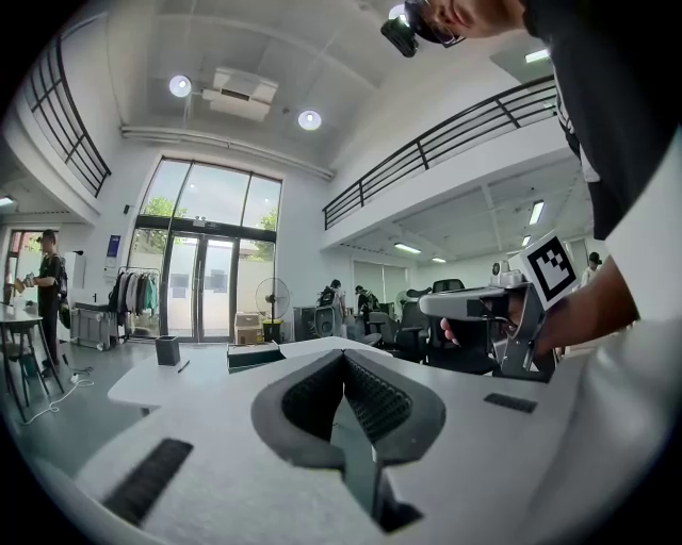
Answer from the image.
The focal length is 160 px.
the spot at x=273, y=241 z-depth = 4.14 metres
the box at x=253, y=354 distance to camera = 0.67 metres
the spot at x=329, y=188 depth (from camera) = 4.91 metres
